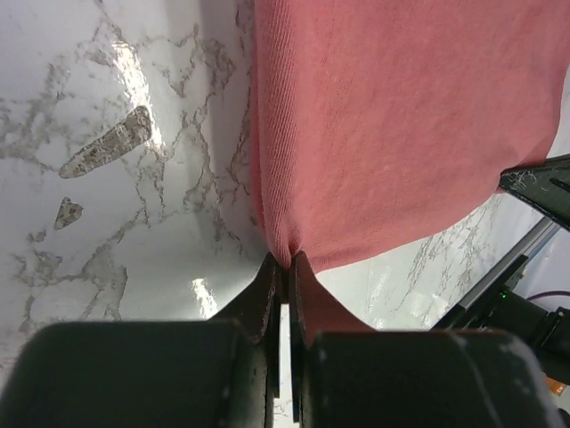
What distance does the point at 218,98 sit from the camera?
104mm

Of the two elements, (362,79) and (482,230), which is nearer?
(362,79)

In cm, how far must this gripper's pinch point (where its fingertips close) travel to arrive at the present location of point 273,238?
2.1

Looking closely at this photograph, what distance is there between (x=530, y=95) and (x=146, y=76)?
0.236 meters

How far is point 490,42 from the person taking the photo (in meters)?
0.175

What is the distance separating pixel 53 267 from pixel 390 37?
13.8cm

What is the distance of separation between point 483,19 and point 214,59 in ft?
0.459

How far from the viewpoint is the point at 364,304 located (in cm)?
23.8

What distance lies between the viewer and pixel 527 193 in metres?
0.263

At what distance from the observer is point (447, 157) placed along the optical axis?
19.4 centimetres

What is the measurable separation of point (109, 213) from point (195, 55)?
50 millimetres

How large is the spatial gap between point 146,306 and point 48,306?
0.097ft

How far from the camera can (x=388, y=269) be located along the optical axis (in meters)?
0.238

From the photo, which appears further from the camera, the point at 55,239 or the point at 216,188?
the point at 216,188

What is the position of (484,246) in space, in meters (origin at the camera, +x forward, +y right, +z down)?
(0.370, 0.207, 0.033)

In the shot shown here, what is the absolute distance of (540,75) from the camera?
0.218m

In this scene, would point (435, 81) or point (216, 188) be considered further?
point (435, 81)

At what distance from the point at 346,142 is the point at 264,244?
5.5 centimetres

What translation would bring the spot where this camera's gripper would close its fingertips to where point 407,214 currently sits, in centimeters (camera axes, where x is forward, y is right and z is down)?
(4.4, 6.7, -1.9)

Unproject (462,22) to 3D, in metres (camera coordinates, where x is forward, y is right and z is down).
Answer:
(0.156, 0.078, -0.087)

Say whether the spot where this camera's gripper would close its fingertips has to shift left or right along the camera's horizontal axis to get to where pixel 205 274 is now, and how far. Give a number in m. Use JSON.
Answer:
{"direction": "left", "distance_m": 0.030}

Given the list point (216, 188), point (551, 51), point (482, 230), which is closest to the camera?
point (216, 188)

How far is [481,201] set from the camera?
0.249 metres

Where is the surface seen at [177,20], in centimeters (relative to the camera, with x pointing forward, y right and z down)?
(8.7, -2.8, -4.9)

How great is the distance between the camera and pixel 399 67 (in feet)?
0.473

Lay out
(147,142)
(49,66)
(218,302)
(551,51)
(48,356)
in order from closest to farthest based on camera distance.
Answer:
1. (48,356)
2. (49,66)
3. (147,142)
4. (218,302)
5. (551,51)

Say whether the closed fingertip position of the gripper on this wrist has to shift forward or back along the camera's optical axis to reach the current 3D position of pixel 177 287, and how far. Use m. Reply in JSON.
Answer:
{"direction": "back", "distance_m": 0.024}
